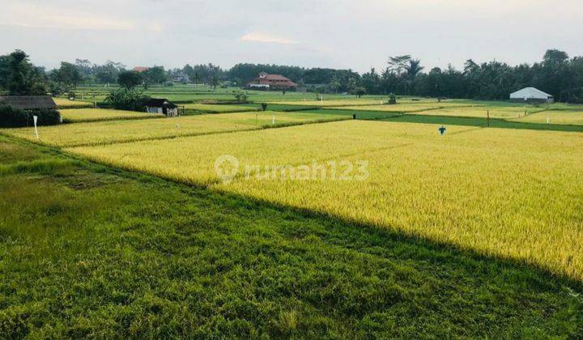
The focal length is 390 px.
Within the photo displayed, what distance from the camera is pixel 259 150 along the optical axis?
61.3 feet

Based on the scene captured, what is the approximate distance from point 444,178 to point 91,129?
23874 mm

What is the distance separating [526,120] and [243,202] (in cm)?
4085

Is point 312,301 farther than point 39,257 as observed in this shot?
No

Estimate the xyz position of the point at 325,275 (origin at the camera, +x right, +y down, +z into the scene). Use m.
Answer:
(0.54, 1.67, 6.09)

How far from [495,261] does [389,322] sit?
277 cm

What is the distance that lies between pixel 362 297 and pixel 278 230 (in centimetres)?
298

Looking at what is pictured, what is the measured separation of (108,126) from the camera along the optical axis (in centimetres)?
2925

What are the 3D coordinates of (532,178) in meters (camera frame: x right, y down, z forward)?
(7.99, 0.28, 12.80)

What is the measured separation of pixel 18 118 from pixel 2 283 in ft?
93.0

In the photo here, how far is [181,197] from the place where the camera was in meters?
10.5

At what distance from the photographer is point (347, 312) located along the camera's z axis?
5.22m

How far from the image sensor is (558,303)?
5.32 m

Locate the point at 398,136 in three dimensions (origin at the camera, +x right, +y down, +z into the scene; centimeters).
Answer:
(723, -227, 2602)

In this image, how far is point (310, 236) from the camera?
25.2ft

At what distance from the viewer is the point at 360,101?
73.1m

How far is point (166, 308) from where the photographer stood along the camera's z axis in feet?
17.1

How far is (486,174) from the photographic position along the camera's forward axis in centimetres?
1334

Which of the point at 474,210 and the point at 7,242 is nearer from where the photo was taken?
the point at 7,242

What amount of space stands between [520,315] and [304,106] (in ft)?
172

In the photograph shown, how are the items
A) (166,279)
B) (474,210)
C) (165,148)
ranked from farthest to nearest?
(165,148) > (474,210) > (166,279)

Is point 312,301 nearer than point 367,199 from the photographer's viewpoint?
Yes

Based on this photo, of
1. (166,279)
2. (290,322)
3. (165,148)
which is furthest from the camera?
(165,148)
